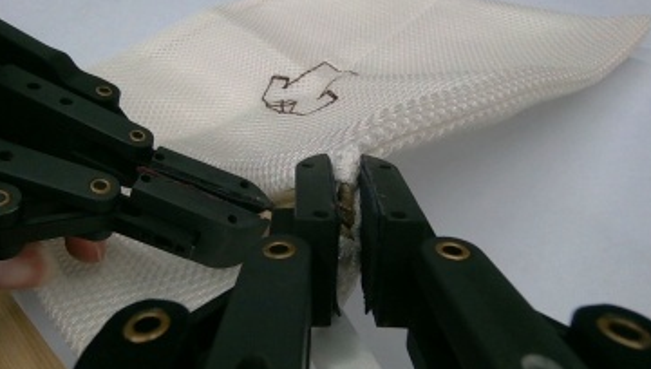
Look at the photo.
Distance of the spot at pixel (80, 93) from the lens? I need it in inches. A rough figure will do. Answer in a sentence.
The estimated depth of the spot at pixel (80, 93) from the camera is 5 inches.
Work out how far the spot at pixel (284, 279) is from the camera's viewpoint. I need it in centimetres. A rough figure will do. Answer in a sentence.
The depth of the spot at pixel (284, 279) is 6 centimetres.
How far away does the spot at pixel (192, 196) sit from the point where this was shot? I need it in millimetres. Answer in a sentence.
In camera coordinates, the spot at pixel (192, 196) has a depth of 118 millimetres.
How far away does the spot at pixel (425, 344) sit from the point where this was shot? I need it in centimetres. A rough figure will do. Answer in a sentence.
The depth of the spot at pixel (425, 344) is 7 centimetres.
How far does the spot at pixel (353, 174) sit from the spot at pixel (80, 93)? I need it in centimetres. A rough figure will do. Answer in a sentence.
Going straight from the spot at pixel (80, 93) to the spot at pixel (353, 174) covers 9 centimetres.
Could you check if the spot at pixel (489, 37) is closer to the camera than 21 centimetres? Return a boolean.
false
